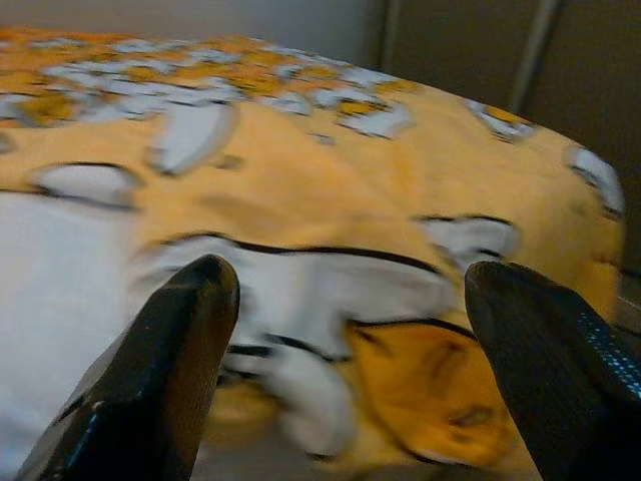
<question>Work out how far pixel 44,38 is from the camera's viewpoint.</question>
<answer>98.8 cm.</answer>
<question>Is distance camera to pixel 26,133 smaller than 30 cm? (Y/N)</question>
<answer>N.</answer>
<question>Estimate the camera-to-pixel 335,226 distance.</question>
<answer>31.2 cm.</answer>
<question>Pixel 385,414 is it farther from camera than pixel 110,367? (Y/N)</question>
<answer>Y.</answer>
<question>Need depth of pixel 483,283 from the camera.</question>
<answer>9.6 cm.</answer>
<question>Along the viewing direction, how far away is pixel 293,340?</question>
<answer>29.0 cm.</answer>
